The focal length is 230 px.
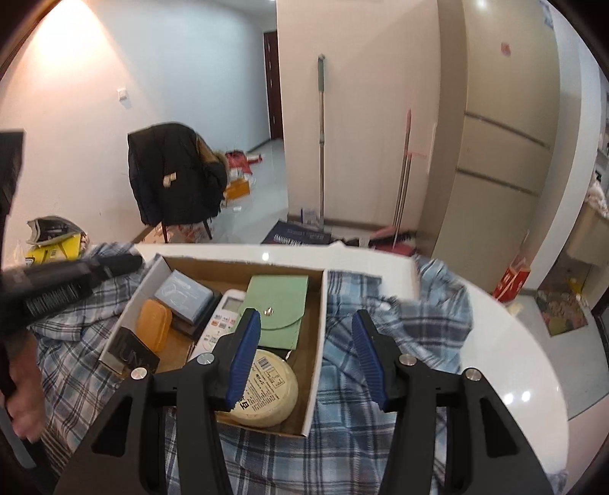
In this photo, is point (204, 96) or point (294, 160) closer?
point (294, 160)

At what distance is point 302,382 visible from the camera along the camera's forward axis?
209mm

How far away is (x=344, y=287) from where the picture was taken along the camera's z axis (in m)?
0.30

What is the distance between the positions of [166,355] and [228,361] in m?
0.22

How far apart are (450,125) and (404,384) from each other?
1.19 metres

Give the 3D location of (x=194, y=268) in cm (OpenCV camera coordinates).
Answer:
(-15.3, 2.0, 30.3)

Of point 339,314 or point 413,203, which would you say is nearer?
point 339,314

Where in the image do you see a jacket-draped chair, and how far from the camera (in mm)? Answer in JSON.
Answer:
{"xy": [171, 179], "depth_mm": 1158}

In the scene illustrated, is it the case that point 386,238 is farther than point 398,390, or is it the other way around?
point 386,238

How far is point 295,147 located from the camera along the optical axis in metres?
1.39

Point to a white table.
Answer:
[533,366]

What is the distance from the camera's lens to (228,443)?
0.15m

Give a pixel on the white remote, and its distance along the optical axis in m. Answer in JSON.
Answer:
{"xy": [219, 324], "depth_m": 0.245}

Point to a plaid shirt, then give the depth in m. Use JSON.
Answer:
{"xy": [396, 328], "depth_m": 0.237}

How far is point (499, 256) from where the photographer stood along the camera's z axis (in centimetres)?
92.2

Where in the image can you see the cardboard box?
(318,335)

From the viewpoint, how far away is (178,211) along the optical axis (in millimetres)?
1279

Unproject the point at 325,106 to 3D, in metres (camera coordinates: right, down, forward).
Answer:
(0.129, -0.875, 1.182)

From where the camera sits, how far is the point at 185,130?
3.568 ft

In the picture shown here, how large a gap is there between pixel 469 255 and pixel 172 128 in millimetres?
1769

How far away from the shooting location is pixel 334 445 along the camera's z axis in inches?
6.16

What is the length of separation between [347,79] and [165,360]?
4.756 ft
